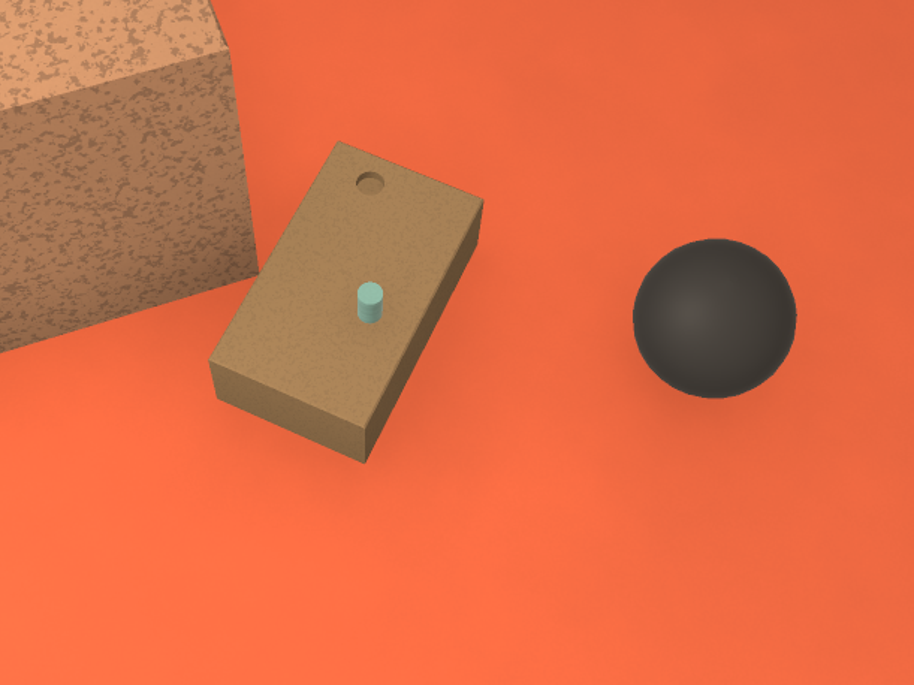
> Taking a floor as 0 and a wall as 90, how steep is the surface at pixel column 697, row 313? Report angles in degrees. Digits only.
35
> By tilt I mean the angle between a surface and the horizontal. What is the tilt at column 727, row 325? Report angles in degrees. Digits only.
34
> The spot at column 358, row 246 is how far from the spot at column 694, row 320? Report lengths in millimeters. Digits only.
91
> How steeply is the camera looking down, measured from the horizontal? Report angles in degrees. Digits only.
63
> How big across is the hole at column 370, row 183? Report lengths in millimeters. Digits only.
8
